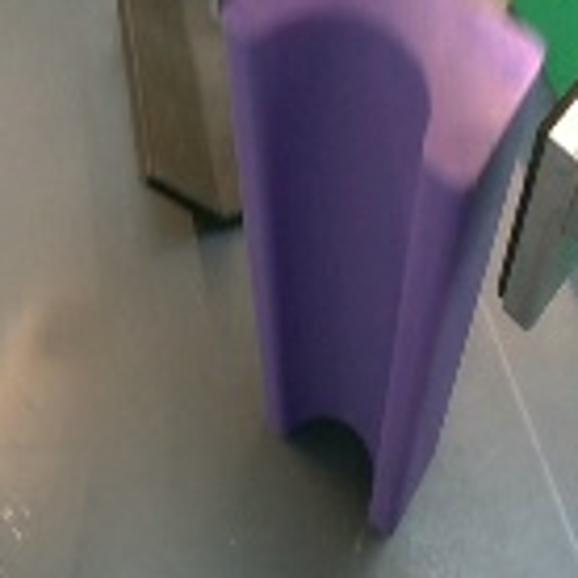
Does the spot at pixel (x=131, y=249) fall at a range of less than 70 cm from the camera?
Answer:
yes
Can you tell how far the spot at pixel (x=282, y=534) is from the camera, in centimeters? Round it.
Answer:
That's 24 cm.
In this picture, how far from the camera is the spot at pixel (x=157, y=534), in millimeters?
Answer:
240 mm.
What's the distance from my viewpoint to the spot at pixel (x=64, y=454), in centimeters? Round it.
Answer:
The depth is 25 cm.
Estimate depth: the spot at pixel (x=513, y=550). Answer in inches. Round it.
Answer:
9 in from the camera.
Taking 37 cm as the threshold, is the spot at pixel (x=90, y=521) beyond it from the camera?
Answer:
no
